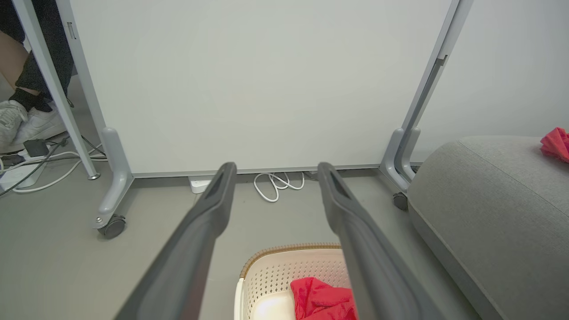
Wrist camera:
So how far away from us is pixel 106,285 in this picture in inches?
=> The range from the camera to pixel 106,285 is 19 inches.
So how far away from us is pixel 506,179 in this picture in inches?
=> The range from the camera to pixel 506,179 is 16 inches.
So how far away from us is pixel 78,93 in this picture in inches?
=> The range from the camera to pixel 78,93 is 49 inches.
So how far away from us is pixel 298,250 in this picture in inches?
=> The range from the camera to pixel 298,250 is 17 inches.
So how far away from us is pixel 175,59 in this picture in inches?
=> The range from the camera to pixel 175,59 is 21 inches.
So how far away from us is pixel 305,211 in this picture in inches?
=> The range from the camera to pixel 305,211 is 28 inches.
Find the distance between pixel 102,310 and the camera. I need it in inches.
=> Relative to the camera, pixel 102,310 sits at a depth of 17 inches.
